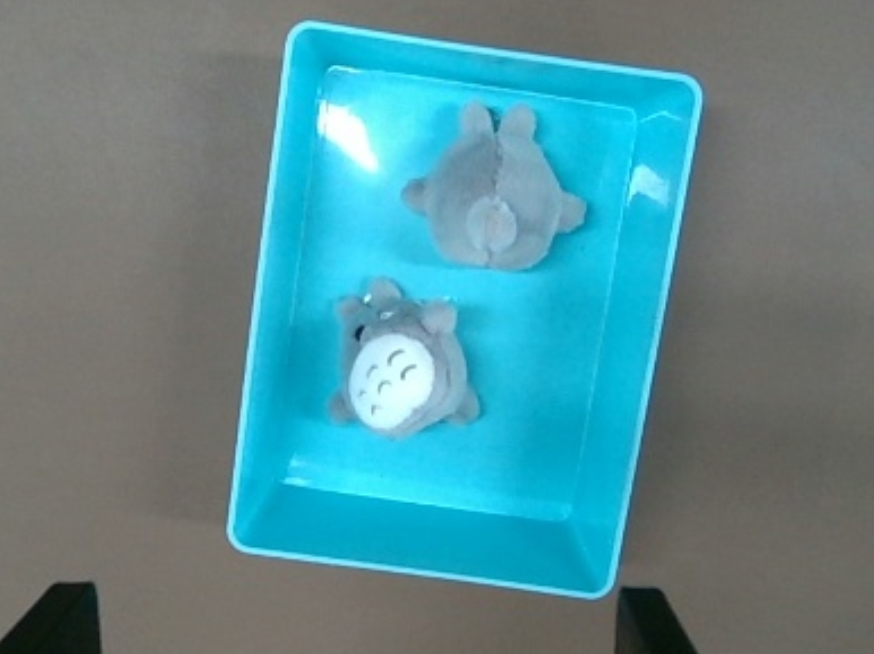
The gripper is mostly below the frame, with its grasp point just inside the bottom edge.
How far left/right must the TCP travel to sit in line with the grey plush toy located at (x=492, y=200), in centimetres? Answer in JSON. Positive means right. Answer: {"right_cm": 5.7}
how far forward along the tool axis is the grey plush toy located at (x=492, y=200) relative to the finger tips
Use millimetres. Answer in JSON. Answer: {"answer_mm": 364}
